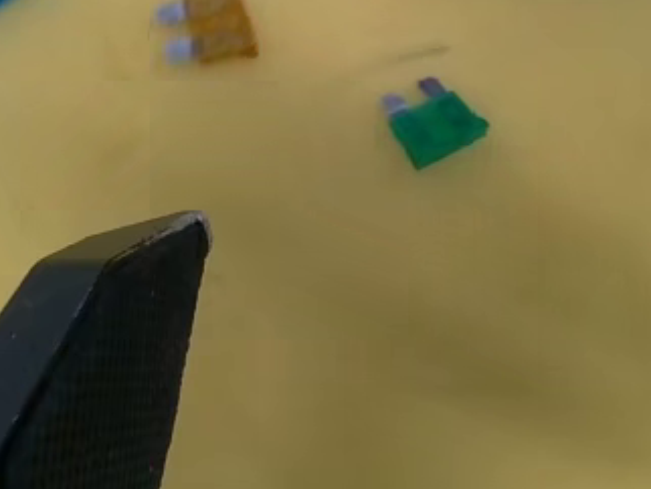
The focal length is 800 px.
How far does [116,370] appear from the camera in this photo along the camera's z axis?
76 mm

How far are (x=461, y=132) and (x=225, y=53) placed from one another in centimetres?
5.2

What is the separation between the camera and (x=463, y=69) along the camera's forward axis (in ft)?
0.556

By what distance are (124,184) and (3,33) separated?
0.043m

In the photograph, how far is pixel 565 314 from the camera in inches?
5.74

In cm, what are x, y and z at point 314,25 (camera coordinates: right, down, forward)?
(-0.2, -4.8, 17.0)

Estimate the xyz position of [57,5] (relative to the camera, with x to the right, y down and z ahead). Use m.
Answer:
(-0.055, -0.050, 0.165)

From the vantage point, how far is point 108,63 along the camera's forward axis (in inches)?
6.34

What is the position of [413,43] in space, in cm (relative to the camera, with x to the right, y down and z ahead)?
(1.9, -4.5, 17.1)

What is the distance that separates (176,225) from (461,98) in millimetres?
88

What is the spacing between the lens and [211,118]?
0.158 meters

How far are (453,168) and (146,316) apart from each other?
0.291 feet

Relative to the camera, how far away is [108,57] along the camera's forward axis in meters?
0.161

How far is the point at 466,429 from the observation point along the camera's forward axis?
0.437 feet

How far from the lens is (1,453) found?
0.061 m

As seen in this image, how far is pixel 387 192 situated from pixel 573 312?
1.66 inches

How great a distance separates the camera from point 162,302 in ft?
0.301
